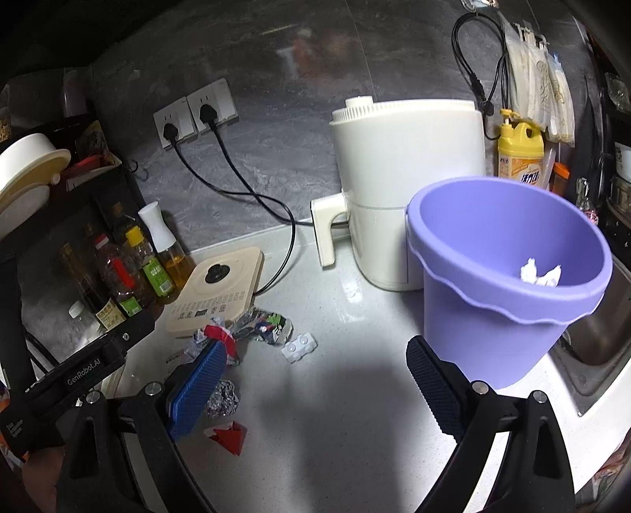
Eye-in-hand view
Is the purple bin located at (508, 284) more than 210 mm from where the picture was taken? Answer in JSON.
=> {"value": false}
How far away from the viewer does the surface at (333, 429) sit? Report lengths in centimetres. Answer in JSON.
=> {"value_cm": 21.0}
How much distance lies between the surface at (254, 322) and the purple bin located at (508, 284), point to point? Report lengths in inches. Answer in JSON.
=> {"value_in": 11.3}
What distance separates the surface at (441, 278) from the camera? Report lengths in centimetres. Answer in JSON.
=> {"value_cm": 13.9}
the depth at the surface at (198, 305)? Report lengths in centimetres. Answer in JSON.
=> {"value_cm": 39.9}
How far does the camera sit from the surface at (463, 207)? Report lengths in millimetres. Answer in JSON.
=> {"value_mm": 228}
